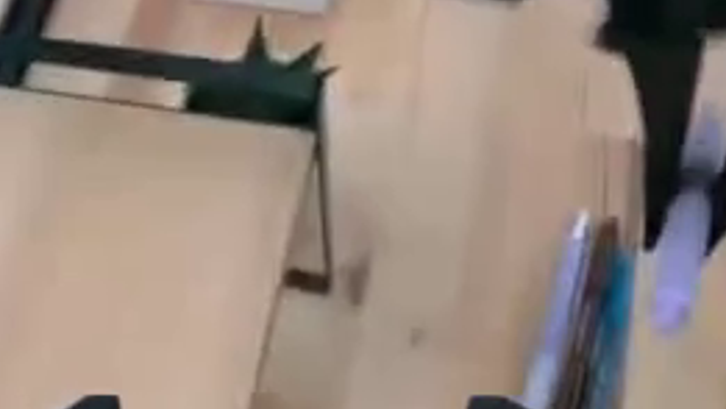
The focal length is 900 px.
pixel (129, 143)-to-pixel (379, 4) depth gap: 22.3 centimeters
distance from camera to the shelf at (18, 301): 31.2 centimeters
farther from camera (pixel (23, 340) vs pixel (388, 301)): pixel (388, 301)
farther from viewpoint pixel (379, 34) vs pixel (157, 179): pixel (379, 34)
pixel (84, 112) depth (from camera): 35.1 centimeters
